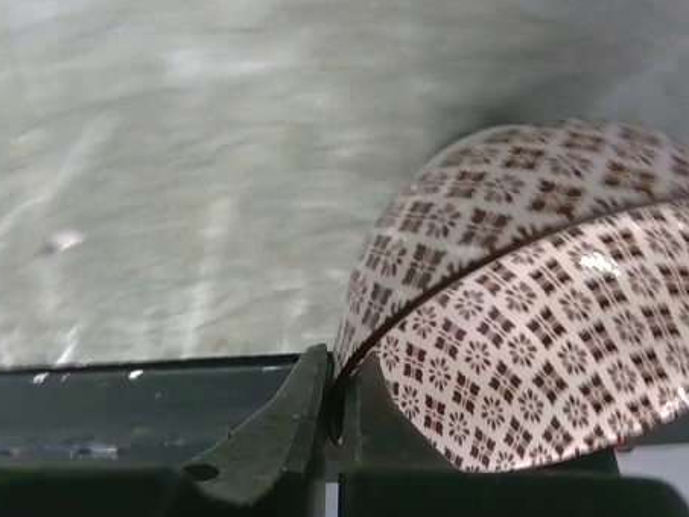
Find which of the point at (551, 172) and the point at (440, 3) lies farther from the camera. point at (440, 3)
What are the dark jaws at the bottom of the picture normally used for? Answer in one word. Gripping
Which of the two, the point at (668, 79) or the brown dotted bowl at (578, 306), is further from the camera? brown dotted bowl at (578, 306)
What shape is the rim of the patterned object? The rim is curved and looks round.
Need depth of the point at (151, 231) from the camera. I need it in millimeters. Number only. 191
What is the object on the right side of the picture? It is a white bowl with a brown pattern.
